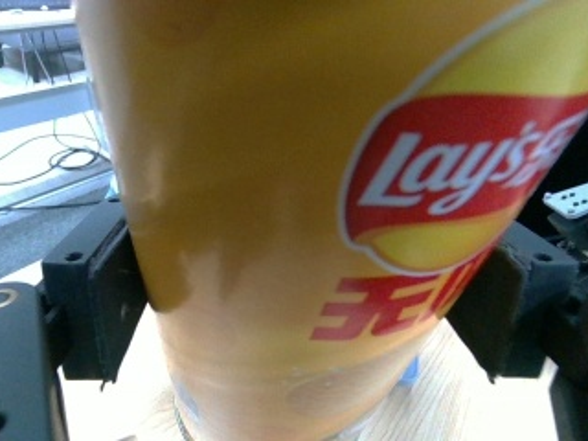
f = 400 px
I'd like the distance from the camera to the can at (287, 212). (Unit: meters) Digits only. -> 0.051
Looking at this photo, what's the depth of the spot at (127, 421), in meters? Digits only. -> 0.324
The spot at (305, 366) from the can at (287, 212), distance, in meters? Digits only. -> 0.036
